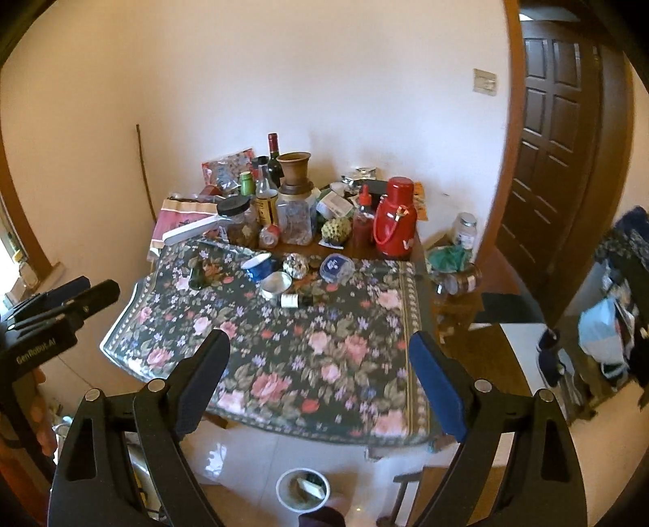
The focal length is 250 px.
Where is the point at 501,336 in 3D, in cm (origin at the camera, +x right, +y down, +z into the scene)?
(64.3, 24.1, 67.8)

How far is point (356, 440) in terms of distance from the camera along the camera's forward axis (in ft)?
1.087

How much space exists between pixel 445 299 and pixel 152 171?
1.403 m

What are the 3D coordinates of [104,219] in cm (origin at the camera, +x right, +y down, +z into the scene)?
(-90.9, -20.5, 76.3)

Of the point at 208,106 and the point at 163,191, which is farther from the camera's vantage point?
the point at 163,191

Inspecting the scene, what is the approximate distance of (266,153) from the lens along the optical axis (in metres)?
0.845

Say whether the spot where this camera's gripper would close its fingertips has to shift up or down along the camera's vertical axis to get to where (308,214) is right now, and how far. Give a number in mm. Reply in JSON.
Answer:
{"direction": "up", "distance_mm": 178}

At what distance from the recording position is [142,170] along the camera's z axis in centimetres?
93.2

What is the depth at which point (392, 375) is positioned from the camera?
0.383 m

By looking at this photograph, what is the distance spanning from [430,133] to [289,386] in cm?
83.1

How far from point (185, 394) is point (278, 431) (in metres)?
0.420

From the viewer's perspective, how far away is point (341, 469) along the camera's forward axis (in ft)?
2.545

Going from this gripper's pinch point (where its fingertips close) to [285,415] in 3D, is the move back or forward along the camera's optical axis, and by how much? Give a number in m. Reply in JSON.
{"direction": "forward", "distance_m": 0.214}

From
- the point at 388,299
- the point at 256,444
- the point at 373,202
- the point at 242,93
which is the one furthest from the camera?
the point at 256,444

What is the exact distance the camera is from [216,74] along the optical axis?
65.3 centimetres

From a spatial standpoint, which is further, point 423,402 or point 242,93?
point 242,93

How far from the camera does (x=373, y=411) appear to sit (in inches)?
13.30

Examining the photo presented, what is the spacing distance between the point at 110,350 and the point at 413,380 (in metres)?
0.677

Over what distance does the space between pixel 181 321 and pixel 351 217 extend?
0.530 metres

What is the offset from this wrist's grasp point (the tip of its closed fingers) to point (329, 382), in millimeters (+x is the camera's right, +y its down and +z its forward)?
(18, 155, 256)

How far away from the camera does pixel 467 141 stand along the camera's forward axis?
26.10 inches

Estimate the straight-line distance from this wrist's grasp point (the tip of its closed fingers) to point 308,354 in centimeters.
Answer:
32.5

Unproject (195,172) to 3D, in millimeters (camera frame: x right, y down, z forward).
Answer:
(-526, -412, 930)

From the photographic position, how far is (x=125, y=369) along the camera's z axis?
1.513ft

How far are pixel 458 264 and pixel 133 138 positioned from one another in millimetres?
1481

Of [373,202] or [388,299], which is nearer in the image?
[388,299]

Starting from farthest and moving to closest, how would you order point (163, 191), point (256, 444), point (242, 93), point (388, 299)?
1. point (163, 191)
2. point (256, 444)
3. point (242, 93)
4. point (388, 299)
